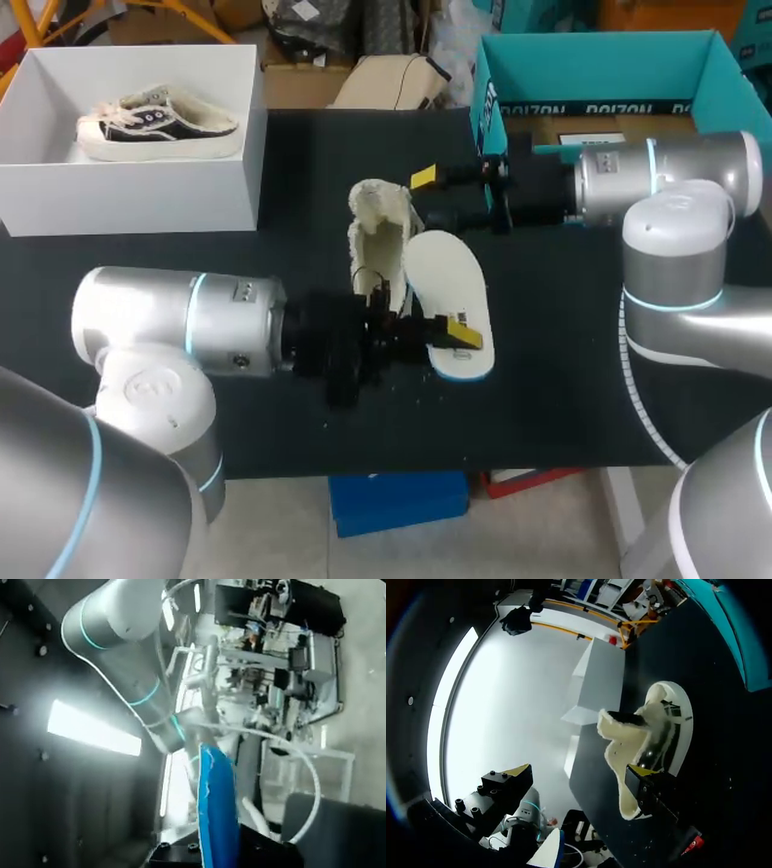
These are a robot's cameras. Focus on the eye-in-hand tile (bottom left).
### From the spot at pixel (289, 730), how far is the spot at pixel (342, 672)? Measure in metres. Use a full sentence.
A string stretched from the spot at pixel (289, 730) to the spot at pixel (342, 672) would measure 1.35 m.

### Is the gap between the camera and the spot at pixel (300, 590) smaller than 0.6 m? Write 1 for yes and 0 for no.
0

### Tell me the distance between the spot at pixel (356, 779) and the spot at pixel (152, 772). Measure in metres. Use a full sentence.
The distance from the spot at pixel (356, 779) to the spot at pixel (152, 772) is 4.78 m.

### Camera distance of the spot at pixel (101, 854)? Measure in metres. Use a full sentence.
Along the camera's viewing axis, the spot at pixel (101, 854) is 3.35 m out.

